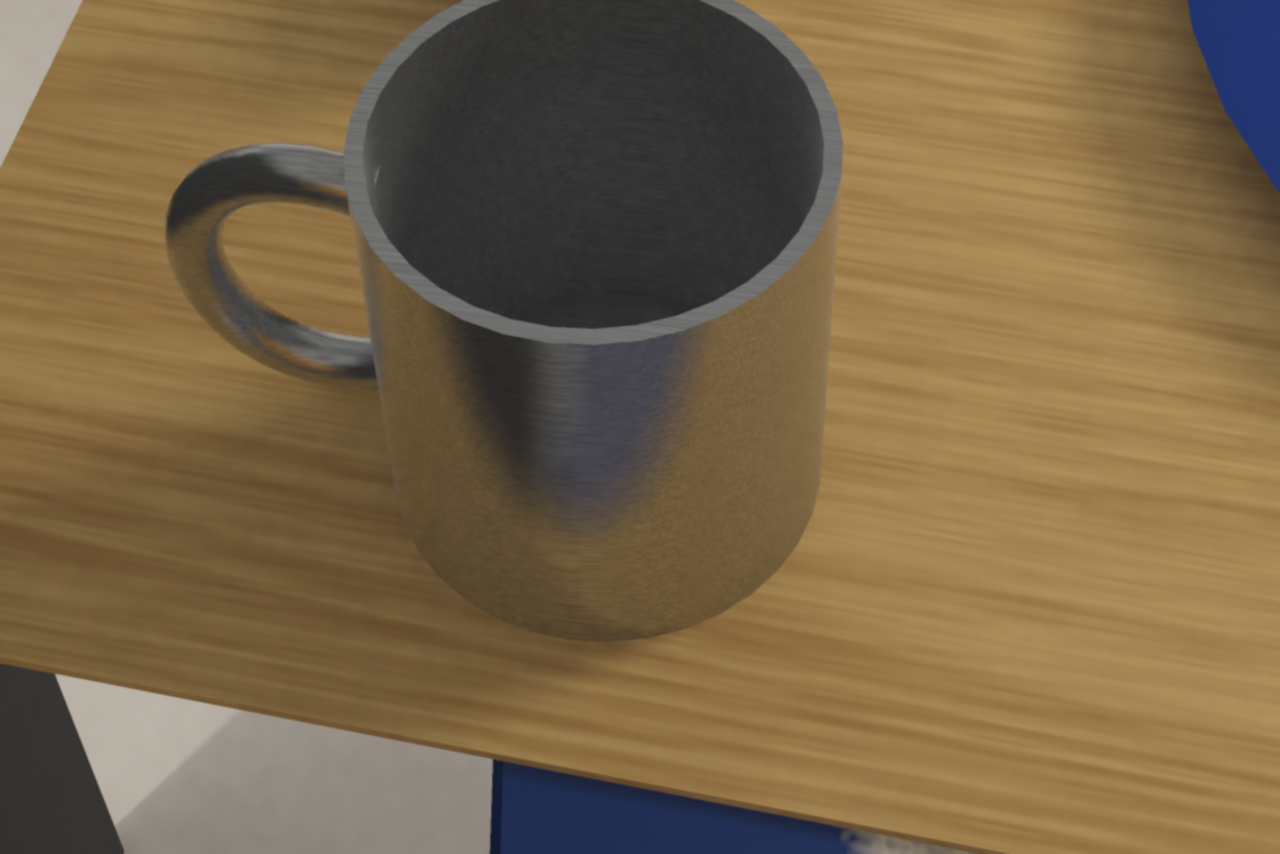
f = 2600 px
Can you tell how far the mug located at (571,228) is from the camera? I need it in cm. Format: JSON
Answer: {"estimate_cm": 48.4}
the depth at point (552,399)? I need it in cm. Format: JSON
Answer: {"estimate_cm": 40.1}
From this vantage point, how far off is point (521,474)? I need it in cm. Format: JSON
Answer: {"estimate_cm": 42.0}
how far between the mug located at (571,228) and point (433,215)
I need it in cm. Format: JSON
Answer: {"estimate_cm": 3.5}
